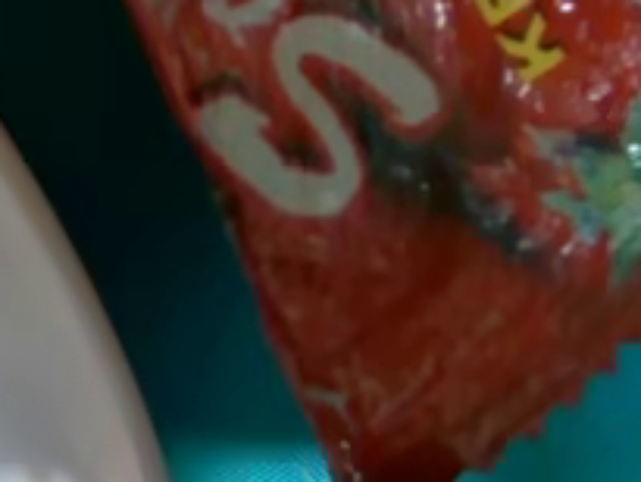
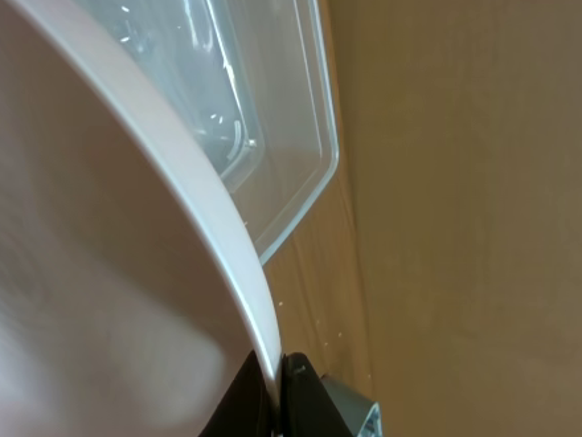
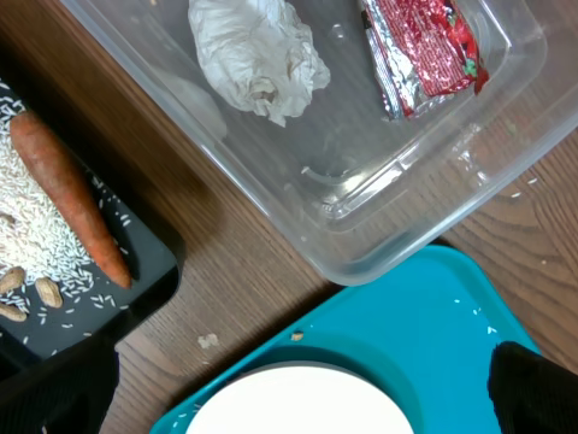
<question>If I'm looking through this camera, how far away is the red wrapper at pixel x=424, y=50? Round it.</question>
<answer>8 inches</answer>
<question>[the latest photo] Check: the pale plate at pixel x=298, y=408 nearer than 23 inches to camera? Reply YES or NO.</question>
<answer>YES</answer>
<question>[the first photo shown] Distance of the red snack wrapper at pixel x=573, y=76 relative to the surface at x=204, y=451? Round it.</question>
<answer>2 inches</answer>
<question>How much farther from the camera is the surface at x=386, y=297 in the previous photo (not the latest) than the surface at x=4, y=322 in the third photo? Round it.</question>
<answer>20 inches</answer>
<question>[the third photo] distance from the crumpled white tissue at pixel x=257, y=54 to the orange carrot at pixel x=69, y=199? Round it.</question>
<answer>6 inches</answer>
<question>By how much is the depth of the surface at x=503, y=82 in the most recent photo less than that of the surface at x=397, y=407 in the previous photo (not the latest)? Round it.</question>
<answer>32 inches</answer>
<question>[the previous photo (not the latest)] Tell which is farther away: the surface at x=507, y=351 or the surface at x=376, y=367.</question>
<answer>the surface at x=376, y=367</answer>
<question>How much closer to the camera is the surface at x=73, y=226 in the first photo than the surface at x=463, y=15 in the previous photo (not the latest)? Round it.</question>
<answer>15 inches</answer>
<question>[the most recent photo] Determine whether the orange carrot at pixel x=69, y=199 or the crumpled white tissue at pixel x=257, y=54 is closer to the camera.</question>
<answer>the crumpled white tissue</answer>
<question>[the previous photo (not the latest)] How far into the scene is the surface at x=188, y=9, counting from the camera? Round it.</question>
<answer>14 inches</answer>
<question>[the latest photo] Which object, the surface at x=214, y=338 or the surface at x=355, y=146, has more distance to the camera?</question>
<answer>the surface at x=214, y=338</answer>
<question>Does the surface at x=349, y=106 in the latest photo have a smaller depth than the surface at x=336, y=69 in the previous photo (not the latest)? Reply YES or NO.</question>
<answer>YES</answer>
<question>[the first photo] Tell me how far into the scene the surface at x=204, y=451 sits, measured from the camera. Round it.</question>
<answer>4 inches</answer>
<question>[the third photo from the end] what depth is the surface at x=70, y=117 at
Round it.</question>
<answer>3 inches</answer>
